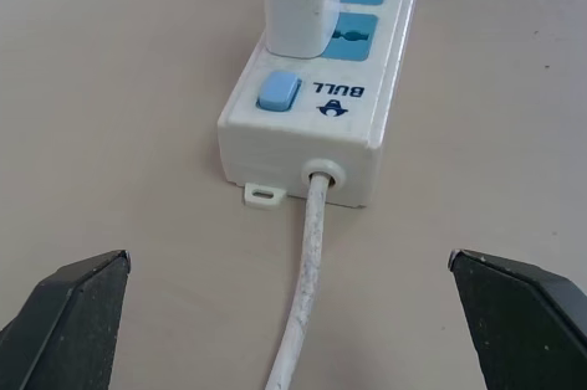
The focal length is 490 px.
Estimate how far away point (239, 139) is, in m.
0.17
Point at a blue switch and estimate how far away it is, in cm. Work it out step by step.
Position in the image: (277, 91)
Opposite edges: (261, 85), (295, 96)
Size in the image = √((295 - 261)² + (96 - 85)²) = 36 px
Physical size ≈ 1.2 cm
Depth = focal length · physical size / size in the image = 490 · 1.2 / 36 = 16.3 cm
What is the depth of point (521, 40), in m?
0.24
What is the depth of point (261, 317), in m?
0.15
